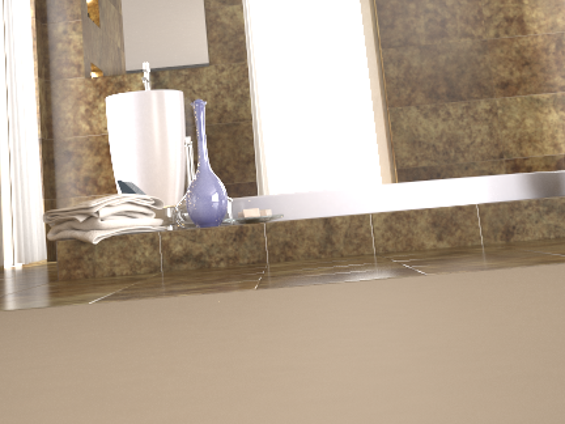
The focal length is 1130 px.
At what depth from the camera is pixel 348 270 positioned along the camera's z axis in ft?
9.10

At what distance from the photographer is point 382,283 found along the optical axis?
2212 mm

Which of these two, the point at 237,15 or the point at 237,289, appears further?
the point at 237,15

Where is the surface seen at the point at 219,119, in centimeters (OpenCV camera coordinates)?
(-38, -55, 689)

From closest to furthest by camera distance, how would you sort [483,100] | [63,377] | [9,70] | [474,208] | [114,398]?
[114,398] < [63,377] < [474,208] < [9,70] < [483,100]

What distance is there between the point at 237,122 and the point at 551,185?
3.07 meters

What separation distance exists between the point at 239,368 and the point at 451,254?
2.08 meters

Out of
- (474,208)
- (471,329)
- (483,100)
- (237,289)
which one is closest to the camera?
(471,329)

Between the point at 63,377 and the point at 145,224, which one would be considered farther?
the point at 145,224

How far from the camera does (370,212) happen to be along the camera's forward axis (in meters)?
3.80

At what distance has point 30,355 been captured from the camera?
1413 millimetres

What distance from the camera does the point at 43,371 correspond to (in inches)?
48.7

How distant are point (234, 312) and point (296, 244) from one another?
6.13ft

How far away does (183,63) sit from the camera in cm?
689

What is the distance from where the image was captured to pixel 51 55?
22.6 feet

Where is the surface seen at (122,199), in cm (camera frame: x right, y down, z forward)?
(-51, -4, 369)

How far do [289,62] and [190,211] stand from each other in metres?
3.28

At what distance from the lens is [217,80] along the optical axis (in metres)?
6.89

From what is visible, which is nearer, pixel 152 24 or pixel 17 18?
pixel 17 18

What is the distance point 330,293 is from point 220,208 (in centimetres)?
170

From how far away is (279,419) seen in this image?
830mm

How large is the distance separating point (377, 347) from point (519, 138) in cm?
585

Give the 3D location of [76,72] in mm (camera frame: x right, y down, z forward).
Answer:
(-1262, -832, 6895)
